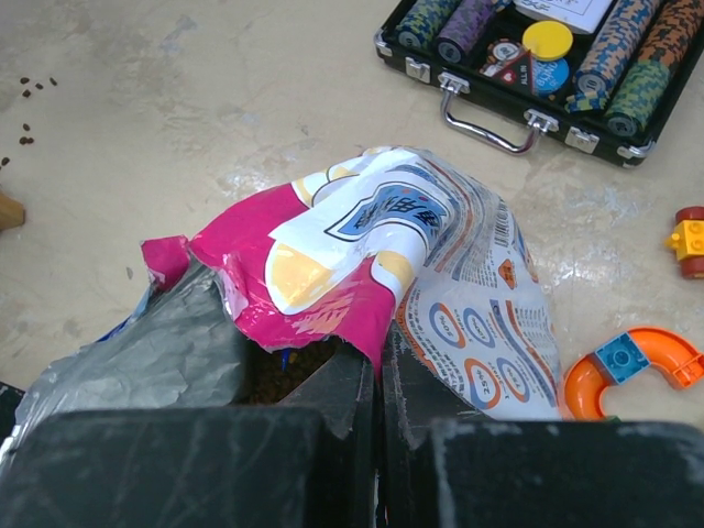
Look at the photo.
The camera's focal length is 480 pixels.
[request] Can you tell how far the spot at pixel (4, 108) is from the camera?
[reply] Roughly 611 mm
[request] How far off is the spot at pixel (156, 41) from the spot at pixel (257, 21)?
[reply] Roughly 130 mm
[request] how far is the spot at pixel (4, 108) from the spot at pixel (615, 99) in real life
[reply] Roughly 698 mm
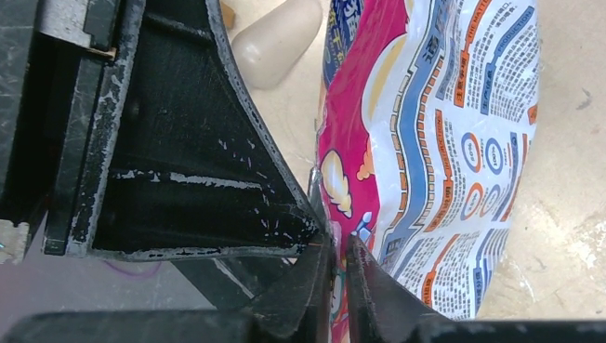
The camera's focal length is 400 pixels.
[request] Can you tell how far the spot at pixel (27, 204) is from the camera?
[reply] Roughly 96 mm
[request] How far off is the spot at pixel (27, 204) from the spot at pixel (19, 49)?
[reply] Roughly 35 mm
[request] how far is the spot at pixel (523, 6) from the spot at pixel (319, 189) in real life
[reply] Roughly 173 mm
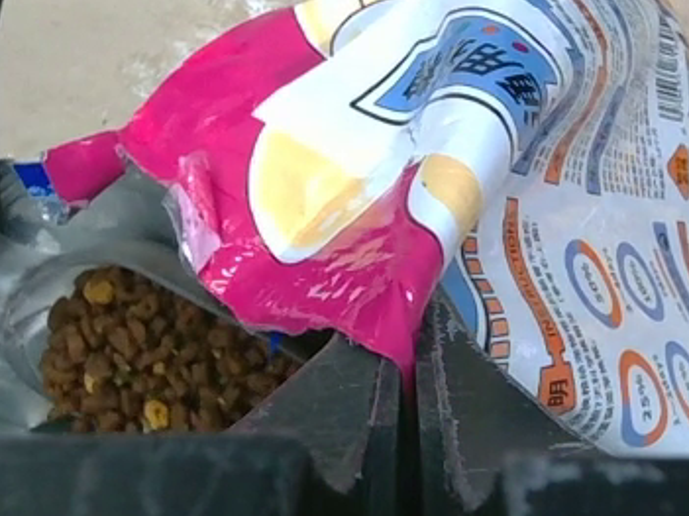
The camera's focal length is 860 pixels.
[request] Can you tell how far the spot at pixel (220, 28) is from the camera?
[reply] Roughly 482 mm
[request] How far off is the spot at pixel (434, 89) from the spot at pixel (18, 61)?
[reply] Roughly 422 mm
[request] how far is the spot at pixel (289, 395) from the spot at pixel (452, 395) in real life
[reply] Roughly 18 mm
